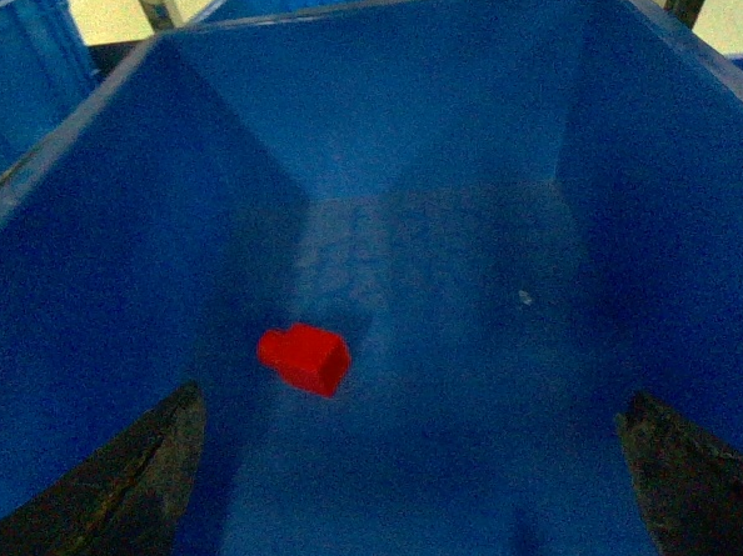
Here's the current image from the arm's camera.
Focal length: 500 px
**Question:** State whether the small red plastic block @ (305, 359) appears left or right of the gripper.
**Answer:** left

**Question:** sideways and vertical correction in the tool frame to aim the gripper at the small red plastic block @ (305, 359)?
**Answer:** left 49 mm and down 129 mm

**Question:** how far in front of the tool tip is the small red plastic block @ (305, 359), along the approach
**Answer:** 176 mm

